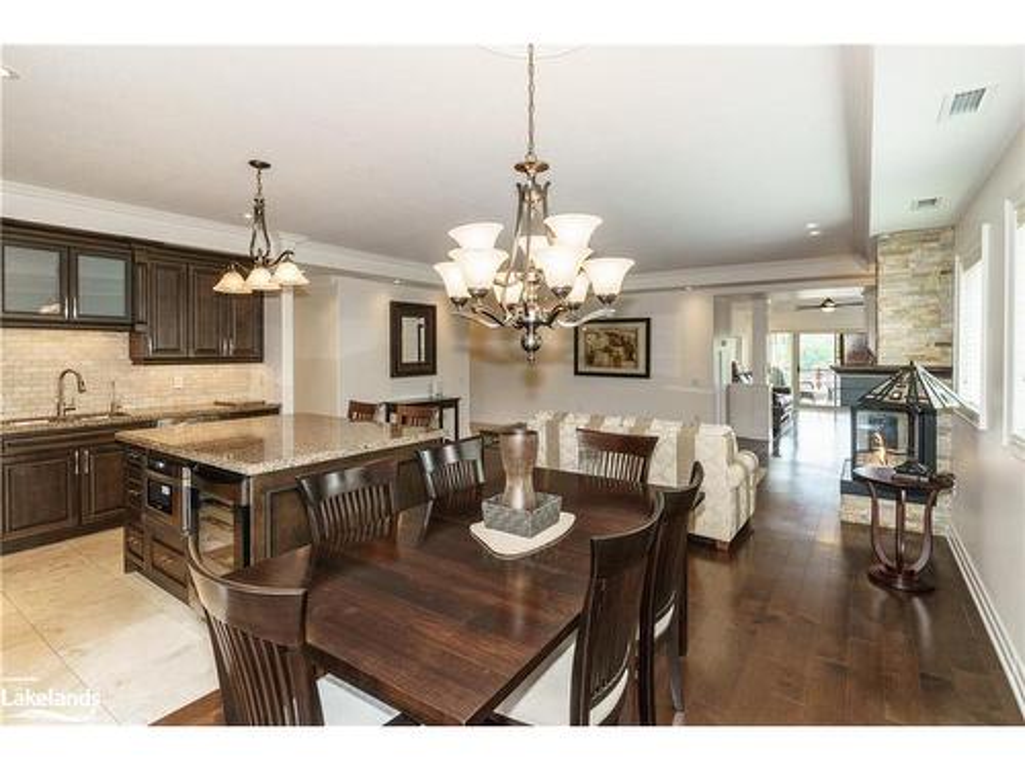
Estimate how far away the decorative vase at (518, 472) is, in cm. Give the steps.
Edges: (517, 425), (517, 511)
Actual size ~ 32.8 cm
Size in pixels = 511 - 425 = 86 px
Focal length ~ 510 px
Depth = focal length * actual size / size in pixels = 510 * 32.8 / 86 = 194.5 cm
